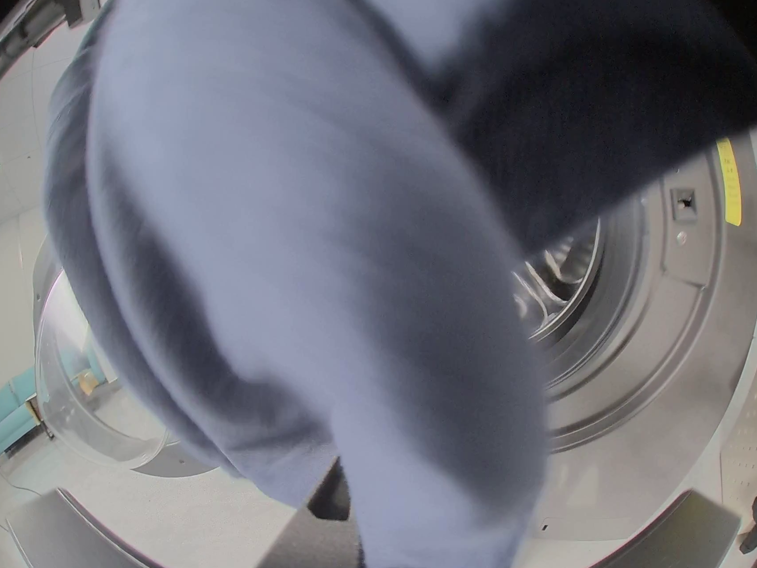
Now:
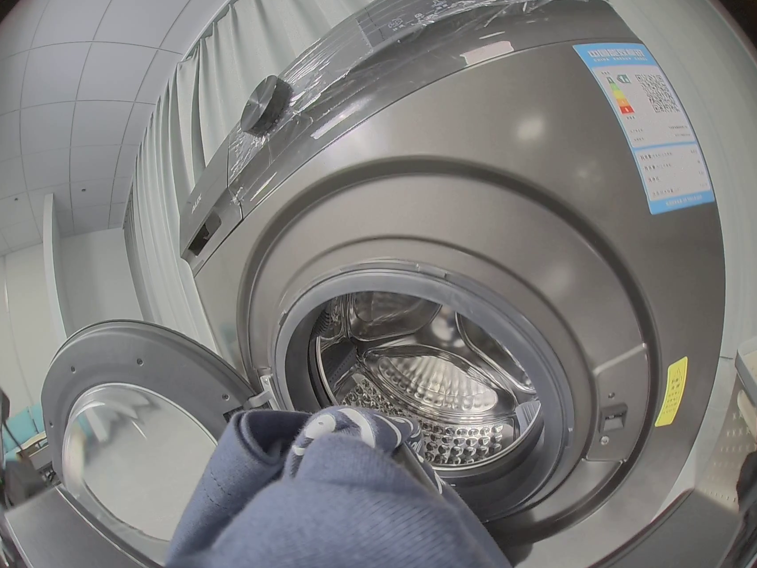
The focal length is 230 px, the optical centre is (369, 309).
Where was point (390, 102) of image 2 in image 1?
out of view
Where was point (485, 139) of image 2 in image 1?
out of view
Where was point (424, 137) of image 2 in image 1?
out of view
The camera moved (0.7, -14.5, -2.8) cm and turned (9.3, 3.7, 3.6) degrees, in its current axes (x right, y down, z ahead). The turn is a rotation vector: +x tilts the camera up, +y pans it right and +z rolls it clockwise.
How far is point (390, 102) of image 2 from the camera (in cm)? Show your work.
In image 1: out of view, so can't triangulate
Depth by eye: about 11.8 cm
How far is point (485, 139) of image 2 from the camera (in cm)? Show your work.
In image 1: out of view, so can't triangulate
Depth by eye: about 10.4 cm
